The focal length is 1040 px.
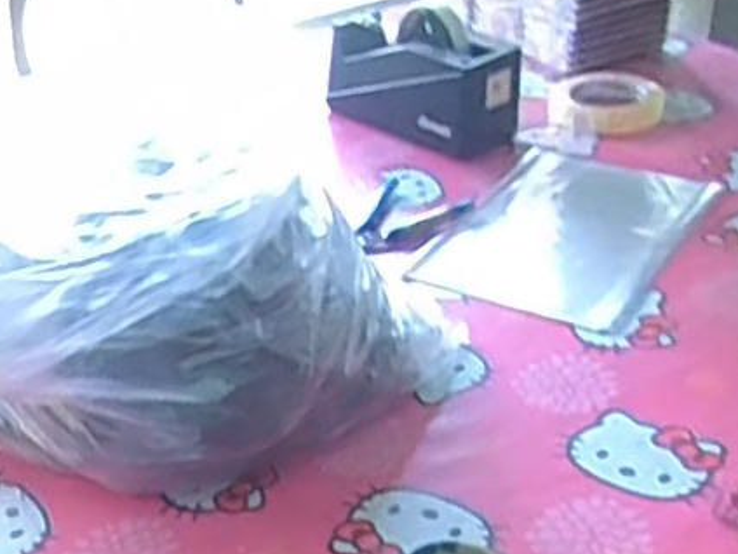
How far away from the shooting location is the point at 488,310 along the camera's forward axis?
79.1 cm

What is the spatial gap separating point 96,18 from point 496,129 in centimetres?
106.9

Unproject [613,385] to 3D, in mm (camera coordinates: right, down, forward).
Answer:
(161, 74, 711)

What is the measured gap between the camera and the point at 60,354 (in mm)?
555

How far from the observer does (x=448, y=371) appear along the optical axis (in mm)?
725

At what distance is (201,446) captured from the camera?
1.874 ft

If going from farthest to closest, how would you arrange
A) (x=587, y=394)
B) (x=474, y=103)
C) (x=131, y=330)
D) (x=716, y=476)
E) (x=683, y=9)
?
(x=683, y=9), (x=474, y=103), (x=587, y=394), (x=716, y=476), (x=131, y=330)

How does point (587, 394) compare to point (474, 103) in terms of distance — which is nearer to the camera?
point (587, 394)

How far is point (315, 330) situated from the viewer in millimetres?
606

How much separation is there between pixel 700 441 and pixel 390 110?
536mm

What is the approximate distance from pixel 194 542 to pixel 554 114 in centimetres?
68.2

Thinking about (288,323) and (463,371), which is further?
(463,371)

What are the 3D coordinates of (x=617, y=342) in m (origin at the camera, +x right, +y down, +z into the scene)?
(0.174, 0.048, 0.761)

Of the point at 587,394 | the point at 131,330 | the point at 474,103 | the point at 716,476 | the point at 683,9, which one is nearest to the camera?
the point at 131,330

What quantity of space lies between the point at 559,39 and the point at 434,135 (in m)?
0.26

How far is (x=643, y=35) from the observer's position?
1257 mm

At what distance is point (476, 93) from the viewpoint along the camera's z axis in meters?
1.01

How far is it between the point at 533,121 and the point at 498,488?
1.833 feet

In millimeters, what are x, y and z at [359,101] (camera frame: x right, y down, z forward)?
(-13, -182, 1122)

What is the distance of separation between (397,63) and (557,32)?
0.25 m

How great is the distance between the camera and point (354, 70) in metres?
1.11

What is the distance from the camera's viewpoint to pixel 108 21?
1.87 metres

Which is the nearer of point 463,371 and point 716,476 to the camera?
point 716,476
